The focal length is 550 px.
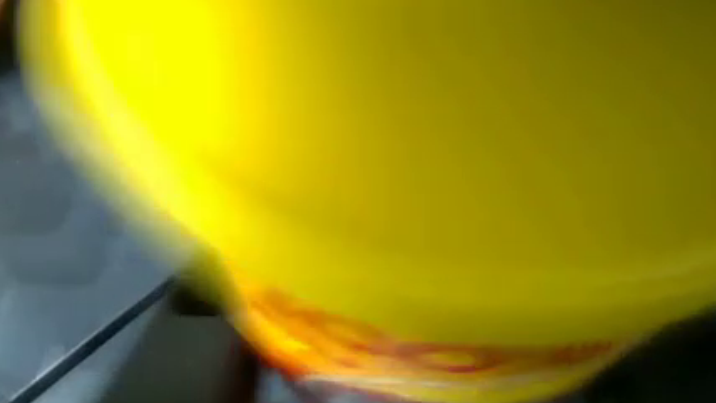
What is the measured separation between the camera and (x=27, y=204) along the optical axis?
0.28m

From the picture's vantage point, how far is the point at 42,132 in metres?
0.30

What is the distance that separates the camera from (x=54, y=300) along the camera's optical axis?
252mm

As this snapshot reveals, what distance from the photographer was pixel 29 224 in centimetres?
27.3

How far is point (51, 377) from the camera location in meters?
0.23

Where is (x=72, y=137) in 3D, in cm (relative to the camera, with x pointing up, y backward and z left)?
(3.4, -29.9, 15.4)

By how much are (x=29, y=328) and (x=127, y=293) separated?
0.142 ft

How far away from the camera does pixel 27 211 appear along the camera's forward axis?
10.91 inches

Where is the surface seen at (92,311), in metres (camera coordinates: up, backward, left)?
(-0.049, -0.248, 0.117)

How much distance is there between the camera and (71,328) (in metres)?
0.24

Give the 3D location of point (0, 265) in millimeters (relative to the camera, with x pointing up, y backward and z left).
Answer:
(-30, -263, 168)

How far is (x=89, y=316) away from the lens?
0.25m

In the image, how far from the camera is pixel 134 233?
10.51 inches
